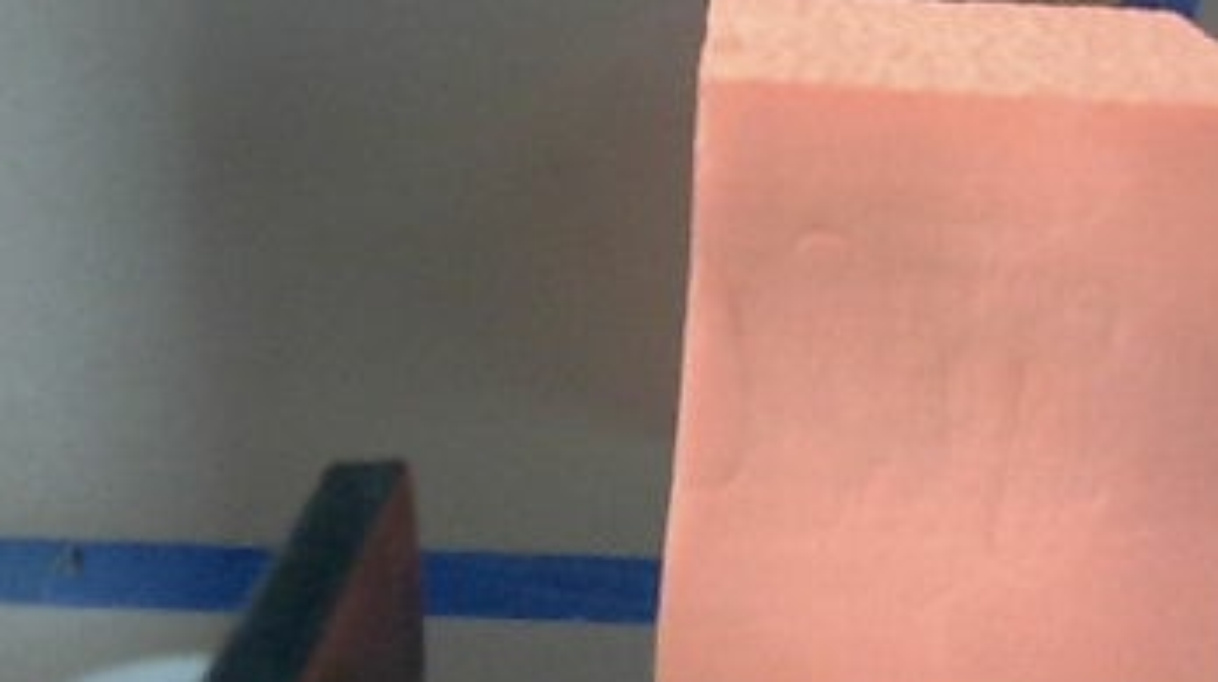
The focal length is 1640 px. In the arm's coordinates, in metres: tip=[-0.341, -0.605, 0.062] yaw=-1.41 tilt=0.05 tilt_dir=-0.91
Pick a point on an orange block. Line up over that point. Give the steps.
Orange block: pixel (992, 285)
Where the gripper would land: (899, 487)
Offset right in the image ≈ 0.009 m
Offset up in the image ≈ 0.021 m
Image right, in the arm's axes = (cos(yaw), sin(yaw)) = (cos(-1.41), sin(-1.41)) = (0.160, -0.987)
Image up, in the arm's axes = (-sin(yaw), cos(yaw)) = (0.987, 0.160)
Move = offset right * image right + offset up * image up = 0.009 * (0.160, -0.987) + 0.021 * (0.987, 0.160) = (0.022, -0.006) m
Goal = tip + move = (-0.341, -0.605) + (0.022, -0.006) = (-0.319, -0.611) m
Distance to move = sqrt(0.022^2 + (-0.006)^2) = 0.023 m
Lined up to begin with (within 0.02 m)? 0.023 >= 0.02, so no
